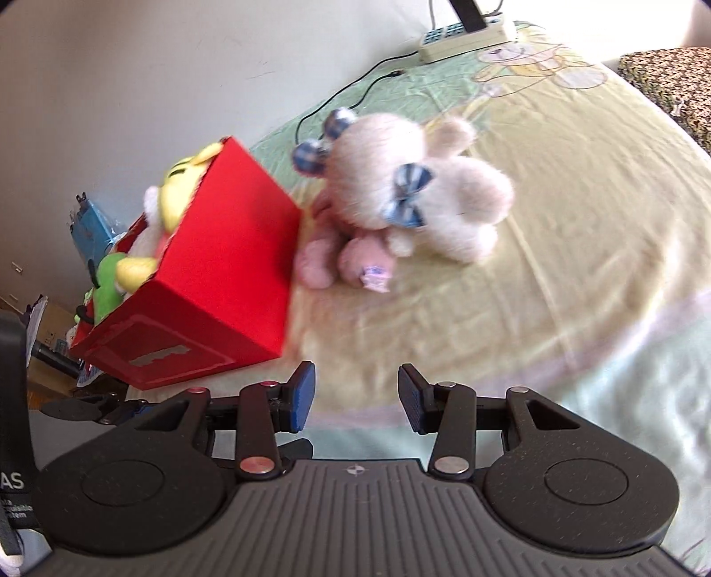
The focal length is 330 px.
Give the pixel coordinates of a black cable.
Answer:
[364,95]

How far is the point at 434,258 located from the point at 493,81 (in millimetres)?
265

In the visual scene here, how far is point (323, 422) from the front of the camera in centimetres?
21.4

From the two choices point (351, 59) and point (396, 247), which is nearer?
point (396, 247)

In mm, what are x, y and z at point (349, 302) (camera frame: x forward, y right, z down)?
(261, -6, 12)

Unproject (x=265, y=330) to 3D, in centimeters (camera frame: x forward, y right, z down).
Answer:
(26.5, -7.5, 3.5)

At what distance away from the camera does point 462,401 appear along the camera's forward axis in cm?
8.4

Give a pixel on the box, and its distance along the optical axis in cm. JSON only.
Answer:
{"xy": [213, 284], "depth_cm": 23.0}

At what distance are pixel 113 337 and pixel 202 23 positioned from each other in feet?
1.968

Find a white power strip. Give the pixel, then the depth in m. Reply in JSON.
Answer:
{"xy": [467, 37], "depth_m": 0.376}

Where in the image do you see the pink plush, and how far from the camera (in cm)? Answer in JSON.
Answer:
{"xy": [347, 262], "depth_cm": 23.3}

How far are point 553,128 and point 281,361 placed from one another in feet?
1.040

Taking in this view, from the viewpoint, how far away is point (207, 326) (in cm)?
23.2

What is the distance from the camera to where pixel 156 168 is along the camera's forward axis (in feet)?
2.362

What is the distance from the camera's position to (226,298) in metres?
0.237

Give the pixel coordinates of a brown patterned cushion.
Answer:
(670,84)

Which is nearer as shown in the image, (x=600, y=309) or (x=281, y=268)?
(x=600, y=309)

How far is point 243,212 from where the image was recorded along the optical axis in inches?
11.20

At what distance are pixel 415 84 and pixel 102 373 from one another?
0.875 m

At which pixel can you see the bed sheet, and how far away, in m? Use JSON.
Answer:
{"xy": [555, 266], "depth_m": 0.180}

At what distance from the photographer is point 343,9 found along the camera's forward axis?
0.445m

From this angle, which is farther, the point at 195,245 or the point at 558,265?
the point at 195,245

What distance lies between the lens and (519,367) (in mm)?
163
